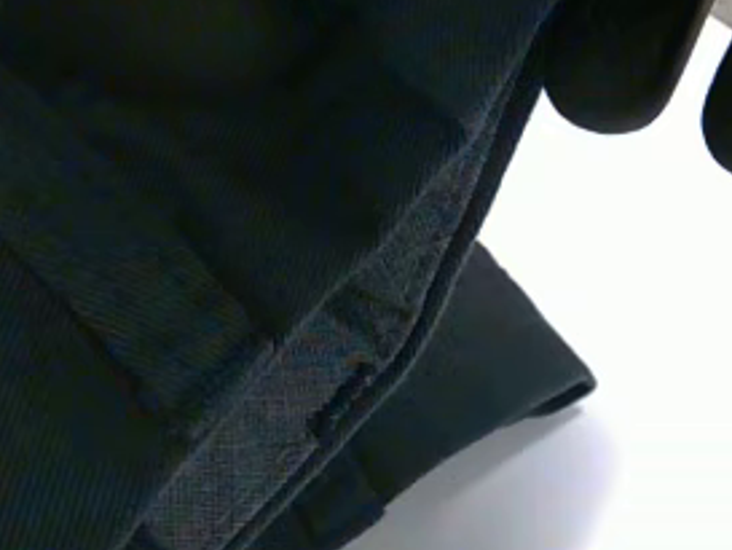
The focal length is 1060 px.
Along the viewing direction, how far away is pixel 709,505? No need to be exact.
roughly 26 centimetres

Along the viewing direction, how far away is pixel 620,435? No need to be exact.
roughly 27 centimetres

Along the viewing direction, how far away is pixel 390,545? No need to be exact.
roughly 21 centimetres

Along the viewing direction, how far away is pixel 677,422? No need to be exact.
roughly 28 centimetres

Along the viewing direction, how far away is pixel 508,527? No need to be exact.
roughly 23 centimetres

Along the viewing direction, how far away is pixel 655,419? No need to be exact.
roughly 28 centimetres

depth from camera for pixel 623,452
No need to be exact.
roughly 26 centimetres

